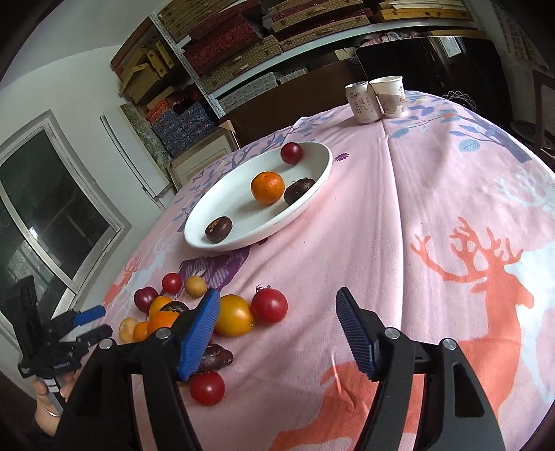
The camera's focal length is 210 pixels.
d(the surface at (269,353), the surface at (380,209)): 16.9 cm
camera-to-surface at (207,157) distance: 132.0 cm
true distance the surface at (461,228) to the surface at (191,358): 20.6 cm
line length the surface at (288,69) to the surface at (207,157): 78.3 cm
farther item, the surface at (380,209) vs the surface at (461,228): the surface at (380,209)
